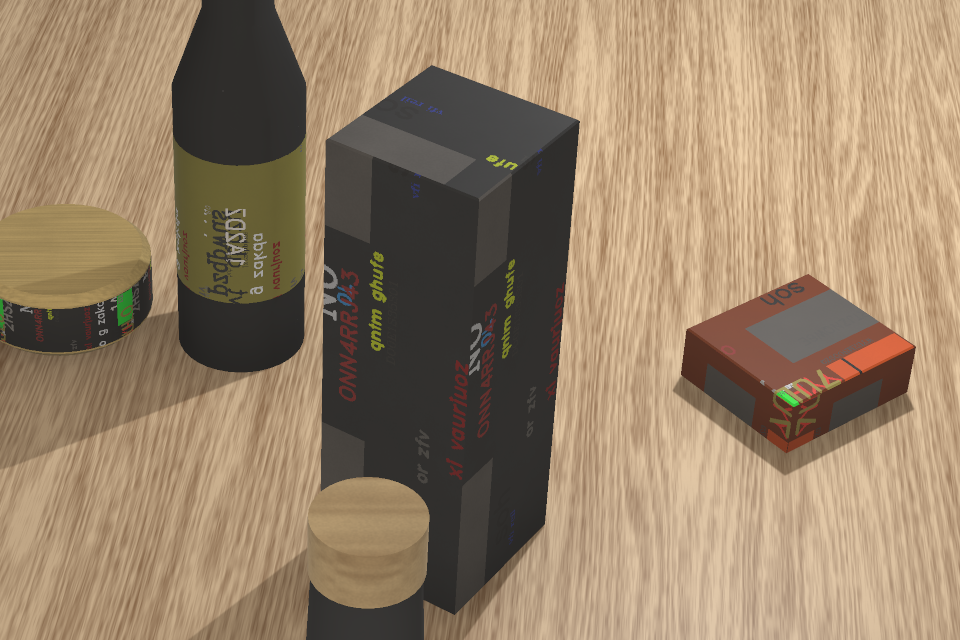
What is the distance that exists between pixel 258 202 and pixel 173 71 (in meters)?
0.297

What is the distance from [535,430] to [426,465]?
0.060m

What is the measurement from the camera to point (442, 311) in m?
0.920

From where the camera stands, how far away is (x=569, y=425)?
1.111 meters

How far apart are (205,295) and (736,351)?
0.247 m

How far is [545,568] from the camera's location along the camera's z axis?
3.380 ft

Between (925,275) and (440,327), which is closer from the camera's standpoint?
(440,327)

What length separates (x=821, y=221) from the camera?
1260 millimetres

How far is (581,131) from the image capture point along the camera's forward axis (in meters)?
1.321

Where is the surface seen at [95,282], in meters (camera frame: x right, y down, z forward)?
(-0.180, -0.018, 1.123)

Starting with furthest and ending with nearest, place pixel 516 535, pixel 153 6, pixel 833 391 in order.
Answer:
pixel 153 6, pixel 833 391, pixel 516 535

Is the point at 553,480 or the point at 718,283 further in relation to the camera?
the point at 718,283

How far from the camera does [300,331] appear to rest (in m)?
1.143

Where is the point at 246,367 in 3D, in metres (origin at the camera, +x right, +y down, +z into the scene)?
(-0.110, 0.022, 1.129)

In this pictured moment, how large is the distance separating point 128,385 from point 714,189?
0.345m

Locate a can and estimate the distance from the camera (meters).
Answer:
[71, 279], 1.124 meters

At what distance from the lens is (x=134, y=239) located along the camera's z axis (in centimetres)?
115.4

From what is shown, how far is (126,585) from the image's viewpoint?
1009mm
